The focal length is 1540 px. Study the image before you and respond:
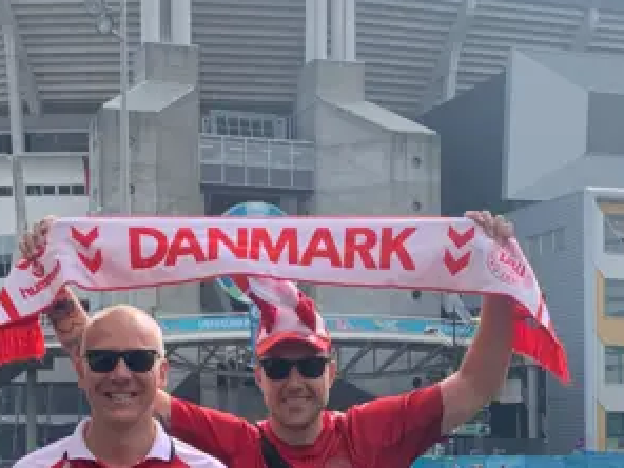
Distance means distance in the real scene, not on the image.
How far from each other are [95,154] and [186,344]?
505 inches

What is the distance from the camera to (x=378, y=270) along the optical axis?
6.40 metres

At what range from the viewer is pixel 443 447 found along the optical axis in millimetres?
63661

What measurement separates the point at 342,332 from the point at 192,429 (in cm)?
5501

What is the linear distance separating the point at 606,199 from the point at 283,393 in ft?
200

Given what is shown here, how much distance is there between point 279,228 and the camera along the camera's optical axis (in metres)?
6.28

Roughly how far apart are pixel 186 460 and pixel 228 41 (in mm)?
75049

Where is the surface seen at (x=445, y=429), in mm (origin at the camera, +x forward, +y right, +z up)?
(5921, 512, -747)

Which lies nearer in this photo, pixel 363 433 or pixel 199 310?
pixel 363 433

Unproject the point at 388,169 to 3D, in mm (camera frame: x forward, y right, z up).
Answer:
(70325, 3502, 2929)

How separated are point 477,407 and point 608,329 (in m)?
59.2

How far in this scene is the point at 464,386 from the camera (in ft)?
19.6

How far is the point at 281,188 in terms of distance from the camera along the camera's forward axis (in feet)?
238

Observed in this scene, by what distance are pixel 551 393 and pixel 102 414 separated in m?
61.6

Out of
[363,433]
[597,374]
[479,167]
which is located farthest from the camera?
[479,167]

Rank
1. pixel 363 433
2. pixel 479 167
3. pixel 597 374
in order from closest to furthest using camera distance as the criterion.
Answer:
pixel 363 433 < pixel 597 374 < pixel 479 167

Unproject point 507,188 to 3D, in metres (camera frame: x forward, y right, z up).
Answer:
(72.57, 9.15, 2.13)

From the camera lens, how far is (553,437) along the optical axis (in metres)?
64.3

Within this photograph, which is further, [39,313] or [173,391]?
[173,391]

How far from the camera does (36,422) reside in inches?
2819

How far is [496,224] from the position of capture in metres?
6.19

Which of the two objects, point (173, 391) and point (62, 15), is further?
point (62, 15)

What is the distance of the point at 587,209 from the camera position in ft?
213
